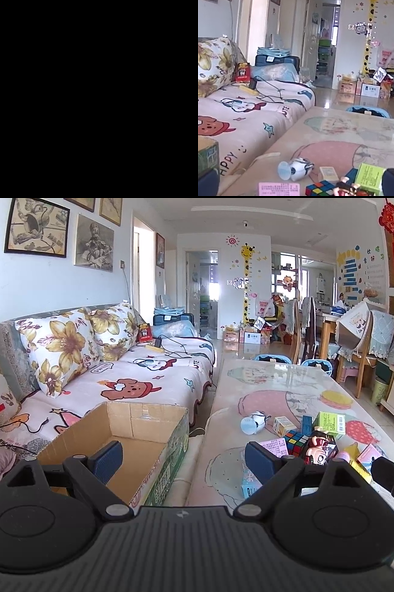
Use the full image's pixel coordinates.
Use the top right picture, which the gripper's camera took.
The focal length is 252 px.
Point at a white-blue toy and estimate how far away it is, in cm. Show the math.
Position in the image: (296, 168)
Endpoints: (277, 174), (313, 165)
Size in the image = √((313 − 277)² + (174 − 165)²) = 37 px
Actual size ≈ 8.3 cm
Depth = focal length × actual size / size in the image = 252 × 8.3 / 37 = 56.5 cm
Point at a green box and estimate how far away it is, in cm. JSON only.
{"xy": [370, 175], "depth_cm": 45.1}
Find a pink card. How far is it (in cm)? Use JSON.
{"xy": [279, 195], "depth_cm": 39.6}
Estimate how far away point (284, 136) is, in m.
0.837
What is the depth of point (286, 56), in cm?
223.4
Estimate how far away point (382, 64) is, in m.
4.277
